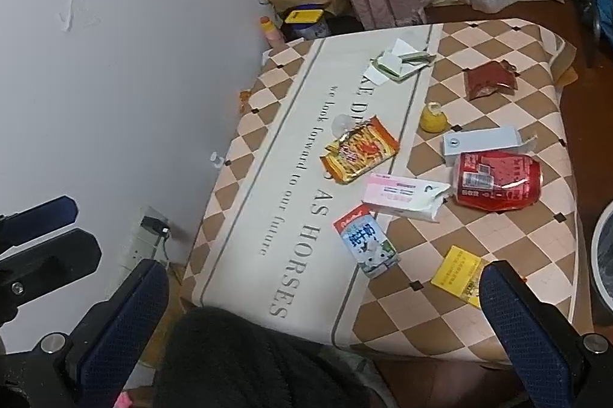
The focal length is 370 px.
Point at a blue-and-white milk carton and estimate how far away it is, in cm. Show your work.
Location: (367, 240)
Opposite edges: (349, 252), (383, 231)
Span in pixels = √((383 - 349)² + (252 - 231)²) = 40 px
True span ≈ 5.4 cm
Depth = focal length × true span / span in pixels = 370 × 5.4 / 40 = 50.0 cm
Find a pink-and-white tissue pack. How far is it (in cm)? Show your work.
Location: (405, 197)
Opposite edges: (364, 190), (443, 202)
Span in pixels = √((443 - 364)² + (202 - 190)²) = 80 px
True span ≈ 11.3 cm
Depth = focal length × true span / span in pixels = 370 × 11.3 / 80 = 52.3 cm
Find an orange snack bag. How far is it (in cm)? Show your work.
Location: (360, 149)
Opposite edges: (325, 169), (388, 131)
Span in pixels = √((388 - 325)² + (169 - 131)²) = 74 px
True span ≈ 11.4 cm
Depth = focal length × true span / span in pixels = 370 × 11.4 / 74 = 57.0 cm
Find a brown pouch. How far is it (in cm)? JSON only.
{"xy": [491, 80], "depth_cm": 55.5}
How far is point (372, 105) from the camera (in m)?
0.626
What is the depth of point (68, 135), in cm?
66.2
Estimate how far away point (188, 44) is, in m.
1.012
